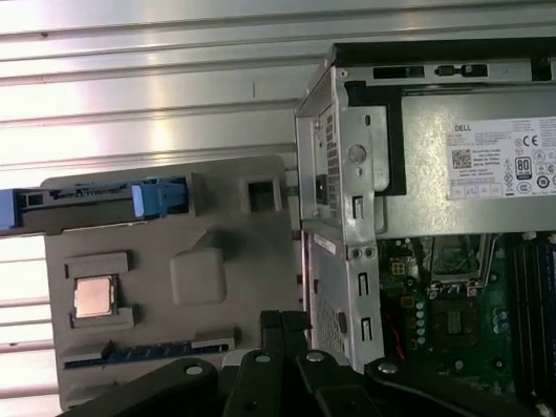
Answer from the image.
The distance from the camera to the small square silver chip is 35.6 cm.
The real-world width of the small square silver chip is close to 3.4 cm.
